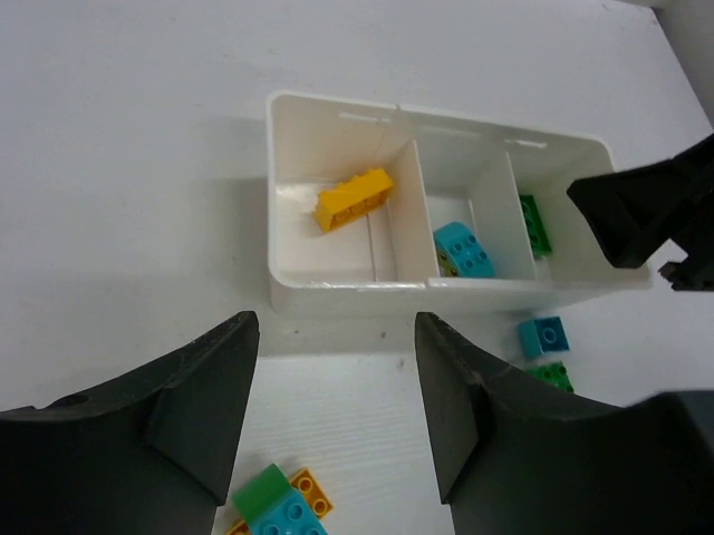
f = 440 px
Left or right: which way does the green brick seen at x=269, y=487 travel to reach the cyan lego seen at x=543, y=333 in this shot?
Right.
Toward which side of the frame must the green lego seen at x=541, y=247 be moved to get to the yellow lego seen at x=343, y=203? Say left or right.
Left.
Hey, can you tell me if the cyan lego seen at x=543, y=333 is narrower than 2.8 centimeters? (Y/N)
N.
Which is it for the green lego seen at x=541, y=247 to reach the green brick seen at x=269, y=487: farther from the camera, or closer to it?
Closer.
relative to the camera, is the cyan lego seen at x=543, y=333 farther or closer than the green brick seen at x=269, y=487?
Farther.
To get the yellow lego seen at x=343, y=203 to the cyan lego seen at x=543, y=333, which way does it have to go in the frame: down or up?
Down.
